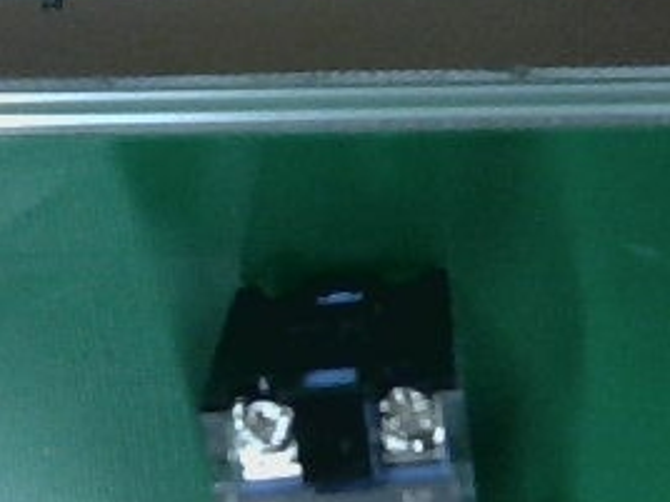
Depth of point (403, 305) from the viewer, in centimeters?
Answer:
~15.5 cm.
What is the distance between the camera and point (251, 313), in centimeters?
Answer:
~15.8 cm.
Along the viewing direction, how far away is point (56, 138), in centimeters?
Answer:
~15.3 cm.
